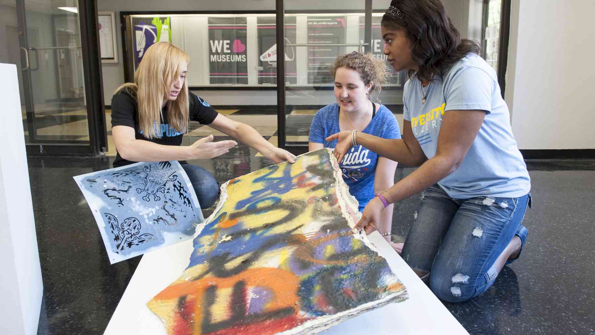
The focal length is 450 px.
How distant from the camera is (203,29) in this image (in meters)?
8.81

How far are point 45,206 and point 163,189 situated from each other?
187 cm

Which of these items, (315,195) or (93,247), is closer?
(315,195)

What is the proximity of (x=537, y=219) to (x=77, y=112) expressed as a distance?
179 inches

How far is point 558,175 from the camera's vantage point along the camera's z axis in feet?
12.7

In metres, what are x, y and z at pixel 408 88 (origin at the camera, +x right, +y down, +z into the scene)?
(0.44, -0.32, 1.79)

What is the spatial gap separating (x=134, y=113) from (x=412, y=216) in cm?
179

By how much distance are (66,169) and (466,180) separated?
381cm

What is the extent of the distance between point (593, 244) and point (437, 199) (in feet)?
3.75

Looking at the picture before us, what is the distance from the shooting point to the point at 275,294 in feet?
3.26

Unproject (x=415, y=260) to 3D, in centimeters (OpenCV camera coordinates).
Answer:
(49, 38, 184)

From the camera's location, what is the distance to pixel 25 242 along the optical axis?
147cm

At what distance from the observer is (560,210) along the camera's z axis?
296cm

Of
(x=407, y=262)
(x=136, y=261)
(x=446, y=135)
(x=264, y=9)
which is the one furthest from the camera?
(x=264, y=9)

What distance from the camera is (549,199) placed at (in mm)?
3193

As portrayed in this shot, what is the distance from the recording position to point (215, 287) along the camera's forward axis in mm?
1058

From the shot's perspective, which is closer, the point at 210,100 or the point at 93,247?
the point at 93,247

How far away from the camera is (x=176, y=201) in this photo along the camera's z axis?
171 cm

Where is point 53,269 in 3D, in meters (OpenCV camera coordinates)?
(-1.16, 0.49, 2.14)

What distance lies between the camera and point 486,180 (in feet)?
5.41

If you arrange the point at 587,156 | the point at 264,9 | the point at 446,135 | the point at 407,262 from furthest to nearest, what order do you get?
the point at 264,9, the point at 587,156, the point at 407,262, the point at 446,135

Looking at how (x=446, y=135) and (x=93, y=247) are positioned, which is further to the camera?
(x=93, y=247)

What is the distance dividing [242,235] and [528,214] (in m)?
2.28
